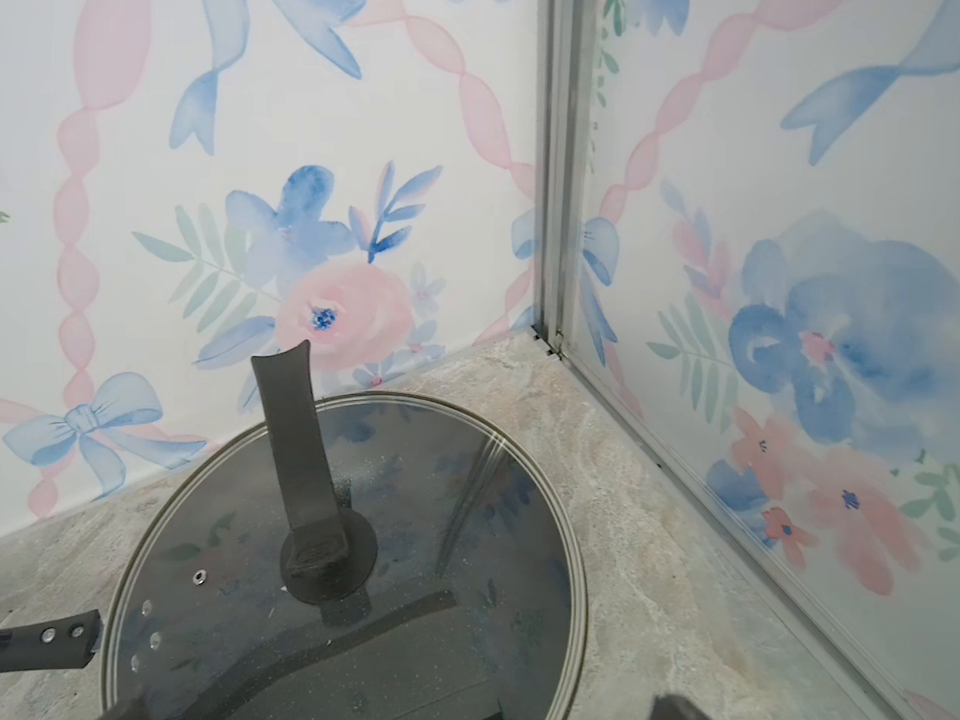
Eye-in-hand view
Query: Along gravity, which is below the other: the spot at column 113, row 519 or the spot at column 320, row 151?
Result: spot at column 113, row 519
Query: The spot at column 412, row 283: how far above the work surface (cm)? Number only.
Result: 10
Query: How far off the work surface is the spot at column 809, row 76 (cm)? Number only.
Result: 28
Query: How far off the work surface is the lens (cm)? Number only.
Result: 40
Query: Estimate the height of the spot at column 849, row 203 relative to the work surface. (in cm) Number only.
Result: 23
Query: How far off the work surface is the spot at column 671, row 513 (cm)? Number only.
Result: 0
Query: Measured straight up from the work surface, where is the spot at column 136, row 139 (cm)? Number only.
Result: 28
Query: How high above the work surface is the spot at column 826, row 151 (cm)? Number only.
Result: 25
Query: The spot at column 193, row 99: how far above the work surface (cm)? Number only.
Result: 30
